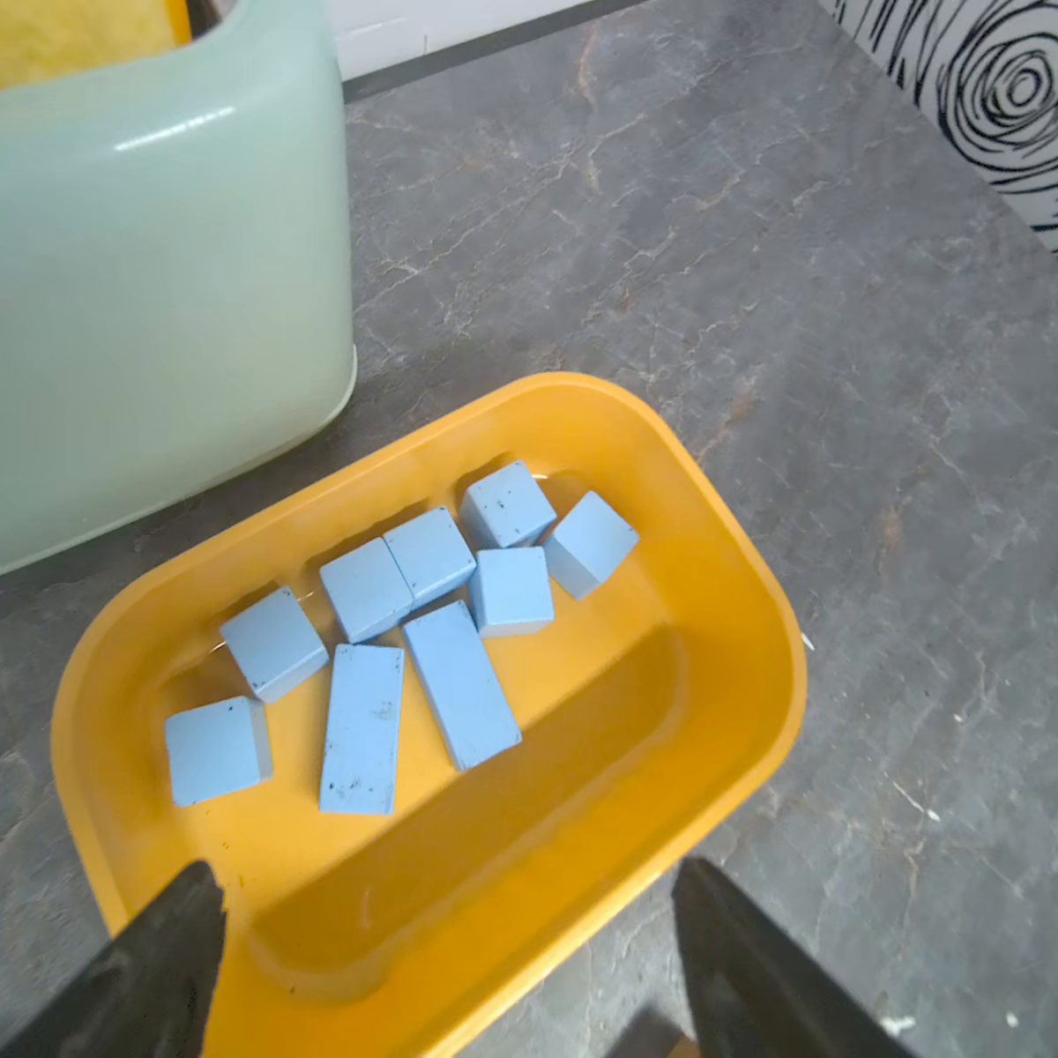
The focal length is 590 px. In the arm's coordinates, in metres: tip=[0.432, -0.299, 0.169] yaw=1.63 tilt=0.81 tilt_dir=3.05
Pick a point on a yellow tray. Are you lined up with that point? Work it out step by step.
Yellow tray: pixel (754, 567)
Going straight down, the gripper lands at: (390, 799)
Error right in the picture ≈ 0.140 m
Error up in the picture ≈ 0.080 m
Picture right, in the arm's axes = (cos(yaw), sin(yaw)) = (cos(1.63), sin(1.63)) = (-0.059, 0.998)
Picture up, in the arm's axes = (-sin(yaw), cos(yaw)) = (-0.998, -0.059)
Move = error right × picture right + error up × picture up = 0.140 × (-0.059, 0.998) + 0.080 × (-0.998, -0.059) = (-0.088, 0.135) m
Target = tip + move = (0.432, -0.299) + (-0.088, 0.135) = (0.344, -0.164) m
Distance to move = √((-0.088)² + 0.135²) = 0.161 m
Lined up (within 0.02 m)? 0.161 ≥ 0.02, so no
